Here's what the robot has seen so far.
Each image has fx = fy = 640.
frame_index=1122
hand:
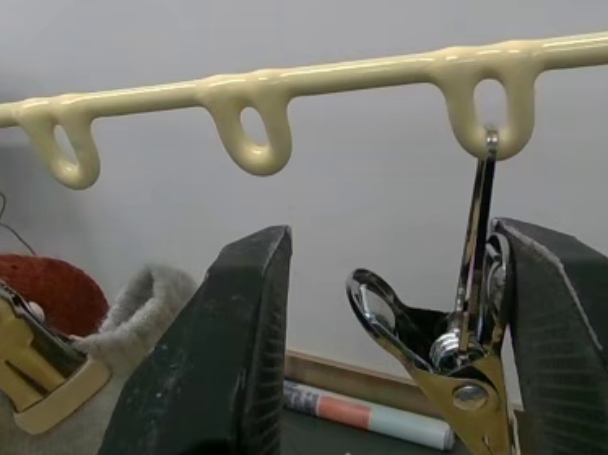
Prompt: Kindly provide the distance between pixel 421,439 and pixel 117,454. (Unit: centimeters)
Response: 106.2 cm

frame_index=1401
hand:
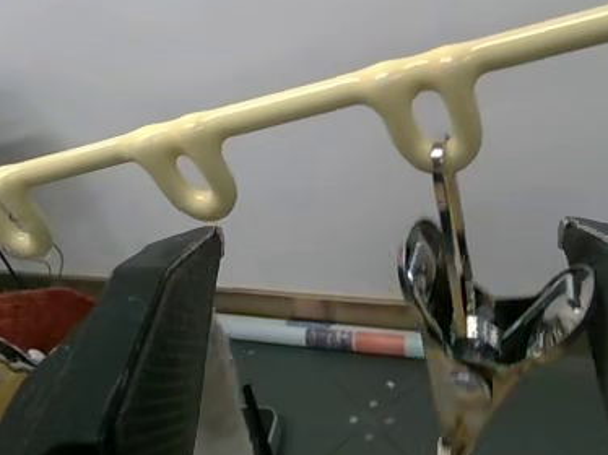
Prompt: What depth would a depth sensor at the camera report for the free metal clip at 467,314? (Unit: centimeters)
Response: 10.2 cm

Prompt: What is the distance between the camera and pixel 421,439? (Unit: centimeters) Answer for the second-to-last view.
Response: 105.4 cm

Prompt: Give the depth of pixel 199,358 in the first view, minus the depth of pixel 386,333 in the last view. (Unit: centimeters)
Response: -107.1 cm

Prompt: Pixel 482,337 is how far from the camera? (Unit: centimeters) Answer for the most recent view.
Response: 10.1 cm

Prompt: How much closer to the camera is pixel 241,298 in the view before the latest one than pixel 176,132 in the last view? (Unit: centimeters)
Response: 4.1 cm

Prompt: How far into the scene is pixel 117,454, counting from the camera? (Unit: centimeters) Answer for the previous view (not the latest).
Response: 6.4 cm

